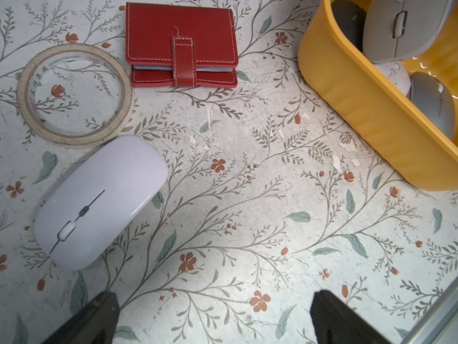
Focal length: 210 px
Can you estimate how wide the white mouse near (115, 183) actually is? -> 0.055 m.
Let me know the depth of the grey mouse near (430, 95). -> 0.223 m.
